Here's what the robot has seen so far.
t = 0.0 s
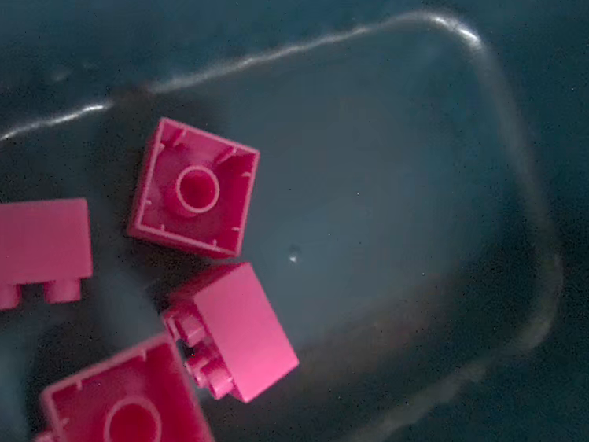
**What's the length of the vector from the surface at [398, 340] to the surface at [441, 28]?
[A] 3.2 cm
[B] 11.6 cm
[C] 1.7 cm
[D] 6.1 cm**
B

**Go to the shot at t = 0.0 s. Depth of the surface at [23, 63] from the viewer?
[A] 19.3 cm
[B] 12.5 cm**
B

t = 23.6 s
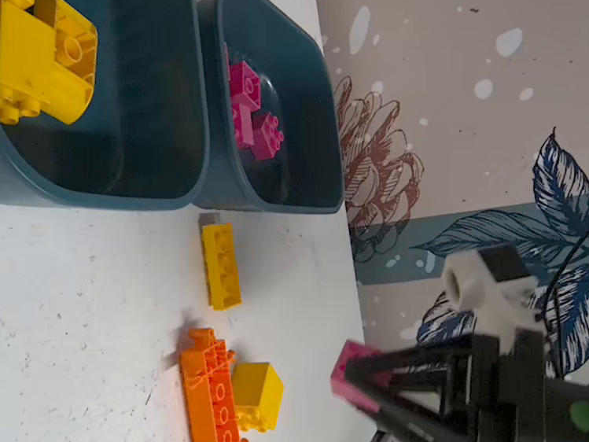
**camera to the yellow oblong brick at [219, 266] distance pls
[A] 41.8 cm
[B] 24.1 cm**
A

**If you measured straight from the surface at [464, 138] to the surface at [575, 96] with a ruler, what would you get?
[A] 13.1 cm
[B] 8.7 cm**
A

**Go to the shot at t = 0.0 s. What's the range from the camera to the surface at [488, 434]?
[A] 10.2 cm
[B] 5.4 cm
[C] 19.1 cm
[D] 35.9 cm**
C

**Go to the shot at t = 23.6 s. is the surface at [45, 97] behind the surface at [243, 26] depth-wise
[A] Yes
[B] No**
B

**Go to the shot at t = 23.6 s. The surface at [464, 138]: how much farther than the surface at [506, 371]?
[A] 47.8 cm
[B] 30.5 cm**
A

